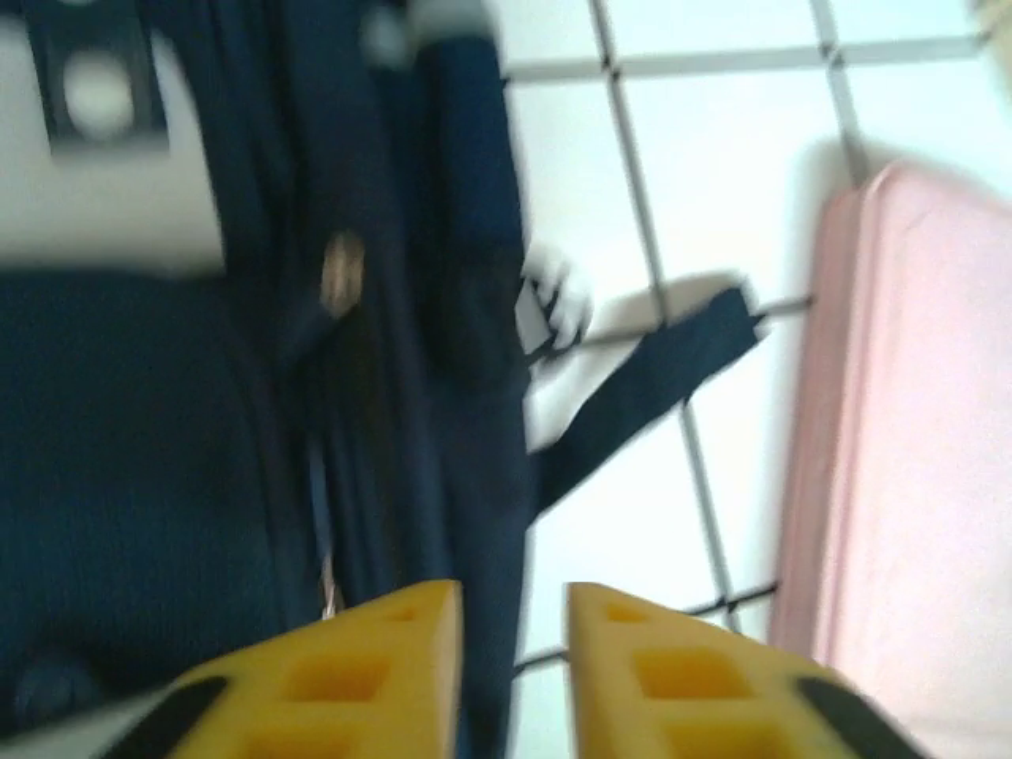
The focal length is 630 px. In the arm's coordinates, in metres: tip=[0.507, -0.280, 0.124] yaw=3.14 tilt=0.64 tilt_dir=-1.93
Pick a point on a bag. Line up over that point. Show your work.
Bag: at (258, 446)
Going straight down, the gripper lands at: (421, 535)
Gap right in the picture ≈ -0.049 m
Gap up in the picture ≈ 0.028 m
Picture right, in the arm's axes = (cos(yaw), sin(yaw)) = (cos(3.14), sin(3.14)) = (-1.000, 0.002)
Picture up, in the arm's axes = (-sin(yaw), cos(yaw)) = (-0.002, -1.000)
Move = gap right × picture right + gap up × picture up = -0.049 × (-1.000, 0.002) + 0.028 × (-0.002, -1.000) = (0.049, -0.028) m
New position = tip + move = (0.507, -0.280) + (0.049, -0.028) = (0.556, -0.308) m
Distance to move = √(0.049² + (-0.028)²) = 0.056 m
Lined up before moving (within 0.02 m)? 0.056 ≥ 0.02, so no
